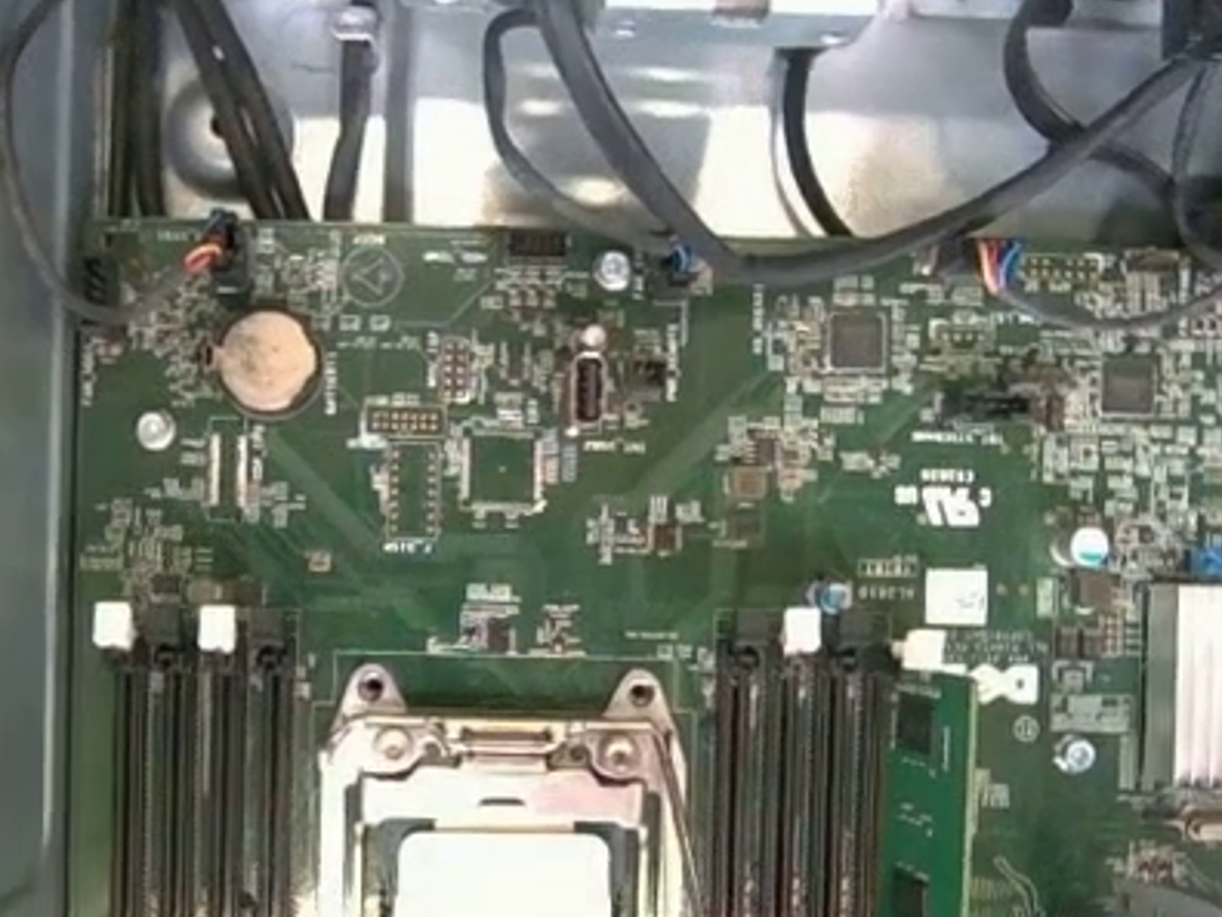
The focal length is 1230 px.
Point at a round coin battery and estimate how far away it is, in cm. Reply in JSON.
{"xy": [263, 362], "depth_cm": 24.8}
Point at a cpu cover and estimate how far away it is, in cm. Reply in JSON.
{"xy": [495, 748], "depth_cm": 25.0}
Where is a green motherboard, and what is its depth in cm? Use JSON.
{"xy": [519, 443], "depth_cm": 25.5}
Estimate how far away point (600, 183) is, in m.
0.27
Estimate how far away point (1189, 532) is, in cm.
25.8
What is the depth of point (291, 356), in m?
0.25
